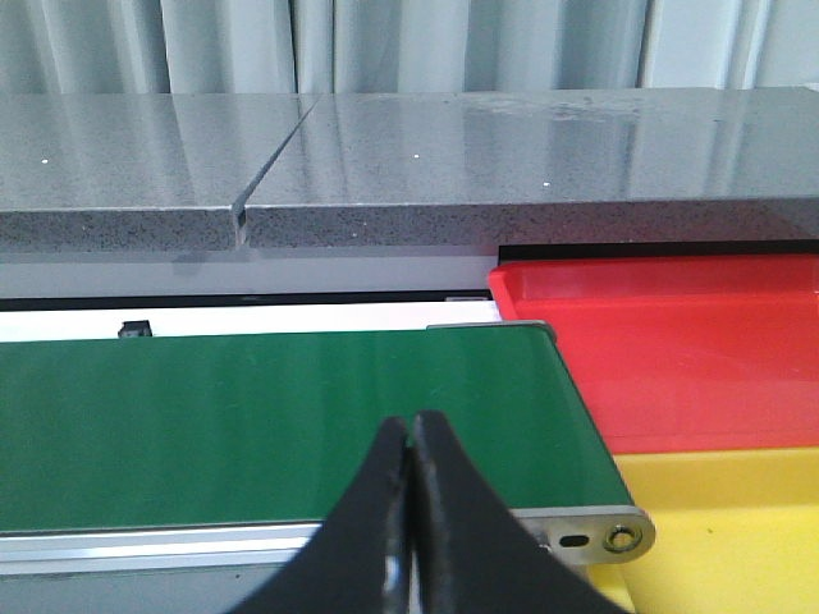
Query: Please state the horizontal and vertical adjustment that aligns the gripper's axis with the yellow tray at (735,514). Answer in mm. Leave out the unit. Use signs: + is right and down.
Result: [+170, +158]
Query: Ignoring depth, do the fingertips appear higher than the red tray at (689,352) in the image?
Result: no
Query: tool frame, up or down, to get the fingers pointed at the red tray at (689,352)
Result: down
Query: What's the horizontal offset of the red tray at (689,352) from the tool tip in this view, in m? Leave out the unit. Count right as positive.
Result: +0.211
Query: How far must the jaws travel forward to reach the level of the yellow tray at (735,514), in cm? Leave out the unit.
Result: 17.8
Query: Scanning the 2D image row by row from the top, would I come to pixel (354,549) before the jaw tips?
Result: no
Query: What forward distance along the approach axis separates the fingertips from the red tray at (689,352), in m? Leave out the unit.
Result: 0.342
